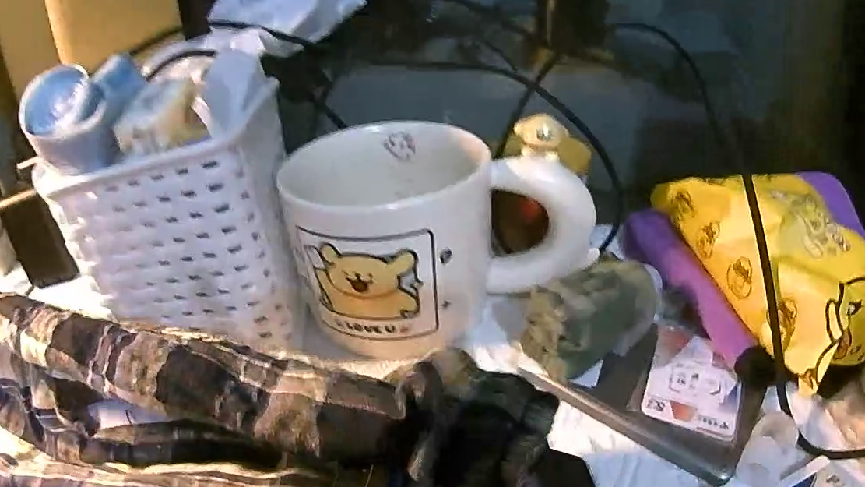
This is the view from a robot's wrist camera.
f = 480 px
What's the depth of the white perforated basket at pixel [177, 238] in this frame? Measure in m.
0.163m

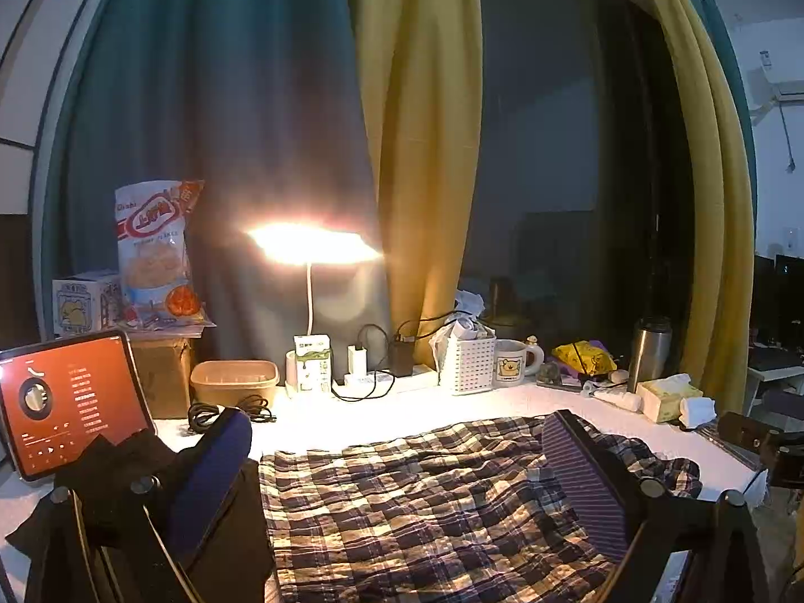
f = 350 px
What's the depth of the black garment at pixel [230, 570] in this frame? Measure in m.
0.227m

